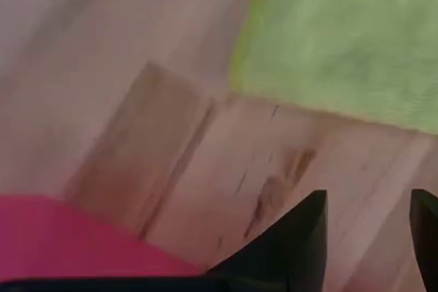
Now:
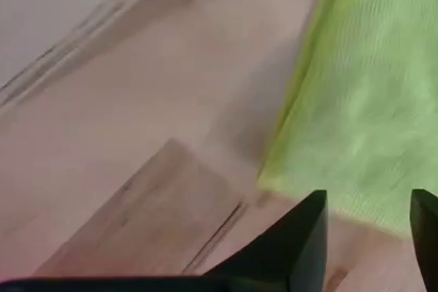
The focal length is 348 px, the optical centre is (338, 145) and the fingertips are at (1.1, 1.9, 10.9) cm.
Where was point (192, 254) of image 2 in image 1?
[177, 157]
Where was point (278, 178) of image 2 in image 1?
[244, 80]
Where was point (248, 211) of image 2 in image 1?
[220, 112]
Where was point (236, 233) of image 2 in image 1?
[212, 133]
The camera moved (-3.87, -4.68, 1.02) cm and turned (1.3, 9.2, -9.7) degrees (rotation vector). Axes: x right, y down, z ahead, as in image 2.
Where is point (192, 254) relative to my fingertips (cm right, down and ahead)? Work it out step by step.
In image 1: (177, 157)
Lens distortion: small
With the camera's turn undone = (177, 157) rotated by (-1.3, -9.2, 9.7) degrees = (103, 131)
Shift in y = 131 − 254 = -123 px
Pixels from centre = 131 − 145 = -14 px
Depth = (focal length × move down − pixels from centre × move ahead) ÷ shift = (348 × (-4.68) − (-14) × 1.02) ÷ (-123) = (-1628.64 − (-14.28)) ÷ (-123) = -1614.36 ÷ (-123) = 13.1 cm
Right of the camera = (x − centre x) × depth ÷ focal length = (192 − 338) × 13.1 ÷ 348 = -5.5 cm
Down from the camera = (y − centre y) × depth ÷ focal length = (254 − 145) × 13.1 ÷ 348 = 4.1 cm
Offset = (right, down, depth) − fingertips = (-5.5, 4.1, 13.1) − (1.1, 1.9, 10.9) = (-6.6, 2.2, 2.2) cm
If I closed now, would that point be between the fingertips? no
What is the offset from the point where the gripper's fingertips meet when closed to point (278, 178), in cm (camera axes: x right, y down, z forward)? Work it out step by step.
In image 1: (244, 80)
Lens distortion: small
With the camera's turn undone = (244, 80) rotated by (-1.3, -9.2, 9.7) degrees = (194, 64)
Shift in y = 64 − 178 = -114 px
Pixels from centre = 64 − 145 = -81 px
Depth = (focal length × move down − pixels from centre × move ahead) ÷ shift = (348 × (-4.68) − (-81) × 1.02) ÷ (-114) = (-1628.64 − (-82.62)) ÷ (-114) = -1546.02 ÷ (-114) = 13.6 cm
Right of the camera = (x − centre x) × depth ÷ focal length = (278 − 338) × 13.6 ÷ 348 = -2.3 cm
Down from the camera = (y − centre y) × depth ÷ focal length = (178 − 145) × 13.6 ÷ 348 = 1.3 cm
Offset = (right, down, depth) − fingertips = (-2.3, 1.3, 13.6) − (1.1, 1.9, 10.9) = (-3.4, -0.6, 2.7) cm
If I closed now, would that point be between the fingertips? no
